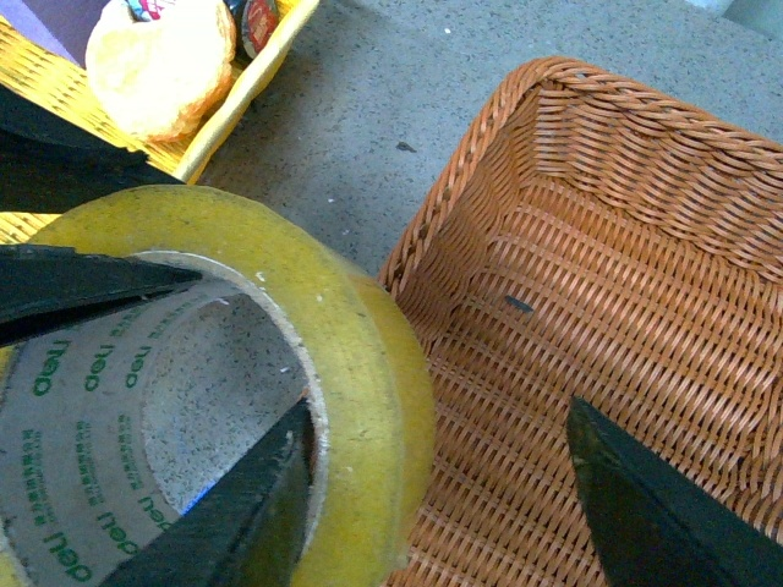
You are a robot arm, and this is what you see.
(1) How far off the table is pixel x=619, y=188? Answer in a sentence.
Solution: It's 2.2 centimeters up.
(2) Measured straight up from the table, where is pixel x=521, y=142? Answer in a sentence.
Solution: Its height is 3.7 centimeters.
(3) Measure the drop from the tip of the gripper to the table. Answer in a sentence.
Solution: The drop is 16.6 centimeters.
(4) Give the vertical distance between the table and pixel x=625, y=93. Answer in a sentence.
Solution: Its height is 6.5 centimeters.
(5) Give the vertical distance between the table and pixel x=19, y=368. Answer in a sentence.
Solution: Its height is 15.9 centimeters.
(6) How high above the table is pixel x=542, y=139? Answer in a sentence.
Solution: Its height is 3.4 centimeters.
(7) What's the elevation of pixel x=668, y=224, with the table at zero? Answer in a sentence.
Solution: Its height is 1.6 centimeters.
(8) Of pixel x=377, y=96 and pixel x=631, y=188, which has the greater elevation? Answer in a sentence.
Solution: It's pixel x=631, y=188.
